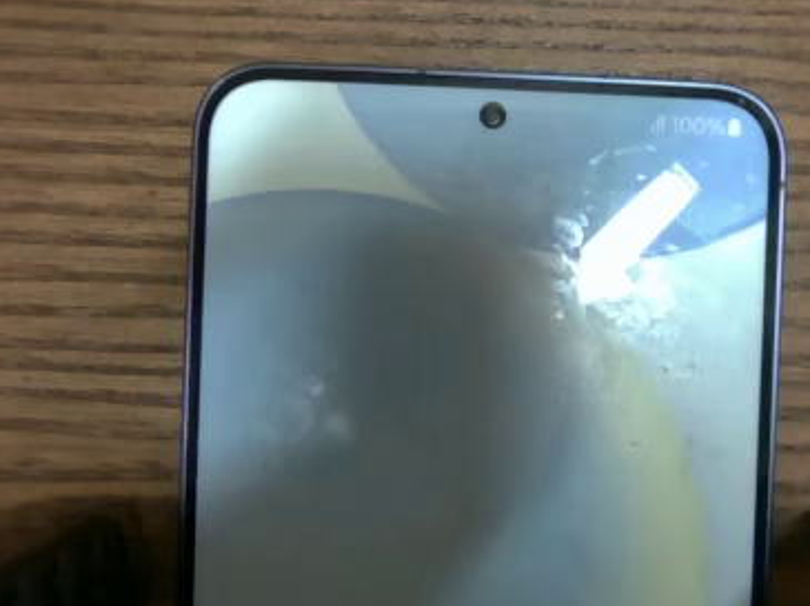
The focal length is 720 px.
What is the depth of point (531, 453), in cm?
9.4
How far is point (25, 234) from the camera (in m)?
0.097
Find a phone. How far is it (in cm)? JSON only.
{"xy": [487, 238], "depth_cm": 9.3}
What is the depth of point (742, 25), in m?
0.100
